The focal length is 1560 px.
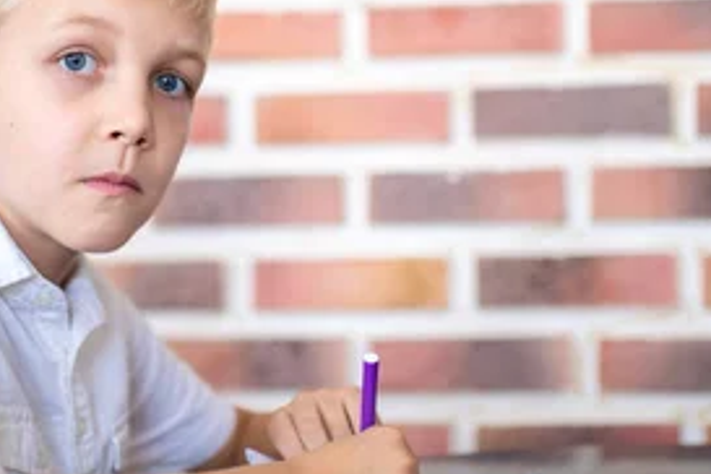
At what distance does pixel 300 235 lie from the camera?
1770 millimetres

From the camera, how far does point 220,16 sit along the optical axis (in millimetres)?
1763

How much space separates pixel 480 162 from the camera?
1748 millimetres

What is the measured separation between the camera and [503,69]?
1.74 meters

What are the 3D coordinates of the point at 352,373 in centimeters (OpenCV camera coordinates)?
(0, 16, 178)

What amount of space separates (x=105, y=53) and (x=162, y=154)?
95 millimetres

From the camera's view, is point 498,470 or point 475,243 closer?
point 498,470

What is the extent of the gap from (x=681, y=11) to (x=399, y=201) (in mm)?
379

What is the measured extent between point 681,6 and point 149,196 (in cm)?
74

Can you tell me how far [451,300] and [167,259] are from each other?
1.07ft

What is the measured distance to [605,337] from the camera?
1.75 m

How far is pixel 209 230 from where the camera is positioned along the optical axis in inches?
69.9

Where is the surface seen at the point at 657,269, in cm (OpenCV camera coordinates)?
(34, 4, 174)

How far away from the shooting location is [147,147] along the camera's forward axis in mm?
1216

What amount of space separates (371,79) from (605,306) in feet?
1.20

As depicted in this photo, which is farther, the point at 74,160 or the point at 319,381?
the point at 319,381

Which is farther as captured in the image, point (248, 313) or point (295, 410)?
point (248, 313)

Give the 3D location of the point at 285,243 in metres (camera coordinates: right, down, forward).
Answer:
(-0.08, 0.01, 1.77)

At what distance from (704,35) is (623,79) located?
0.10 meters

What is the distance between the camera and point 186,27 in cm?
123

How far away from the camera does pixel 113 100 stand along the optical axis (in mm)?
1196
